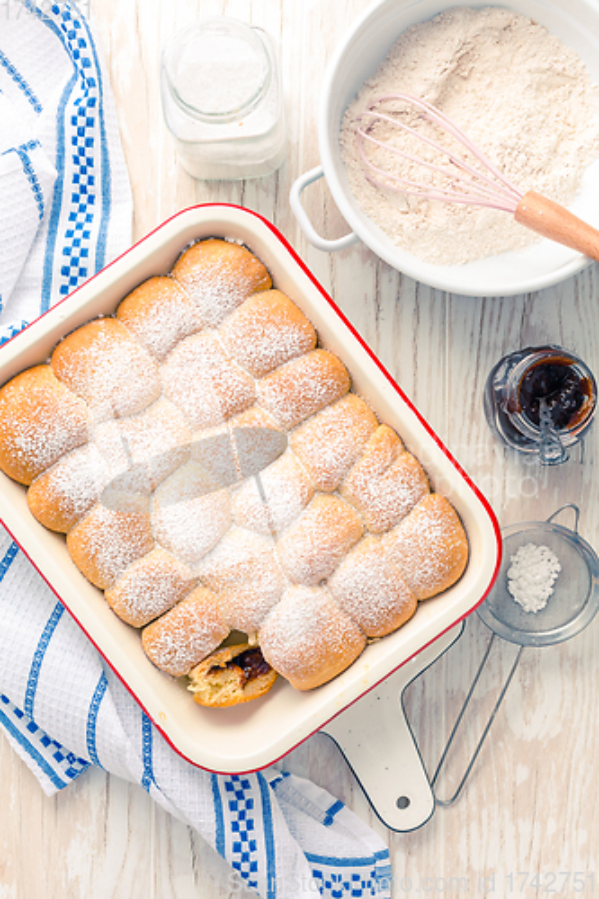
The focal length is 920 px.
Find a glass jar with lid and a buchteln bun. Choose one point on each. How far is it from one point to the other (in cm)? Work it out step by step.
Glass jar with lid: at (223, 99), depth ≈ 52.3 cm
Buchteln bun: at (231, 676), depth ≈ 52.7 cm
Gap across the image ≈ 32.8 cm
Depth gap = 52.7 - 52.3 = 0.4 cm
Distance = √(gap across the image² + depth gap²) = √(32.8² + 0.4²) = 32.8 cm
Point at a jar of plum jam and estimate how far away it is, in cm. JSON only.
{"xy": [538, 387], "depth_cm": 55.1}
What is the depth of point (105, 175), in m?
0.577
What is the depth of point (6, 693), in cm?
56.3
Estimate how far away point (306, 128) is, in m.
0.578
